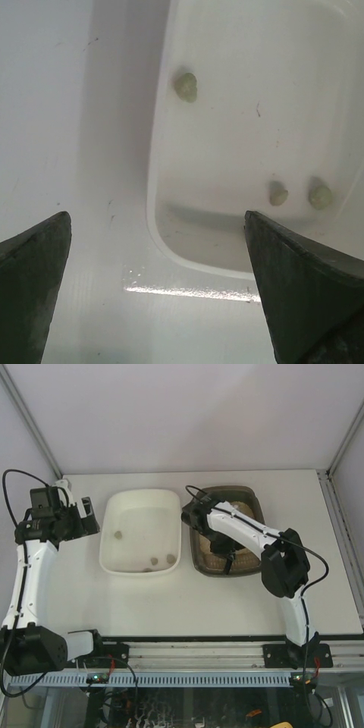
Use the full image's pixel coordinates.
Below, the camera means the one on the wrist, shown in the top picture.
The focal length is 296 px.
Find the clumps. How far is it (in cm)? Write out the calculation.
Location: (186, 85)
Opposite edges: (180, 75), (193, 101)
Size in pixels = sqrt((193 - 180)^2 + (101 - 75)^2) = 29 px
Actual size ≈ 3.4 cm
Depth = focal length * actual size / size in pixels = 296 * 3.4 / 29 = 34.7 cm
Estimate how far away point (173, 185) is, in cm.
36.7
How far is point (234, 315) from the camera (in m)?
0.40
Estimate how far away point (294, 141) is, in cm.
38.3
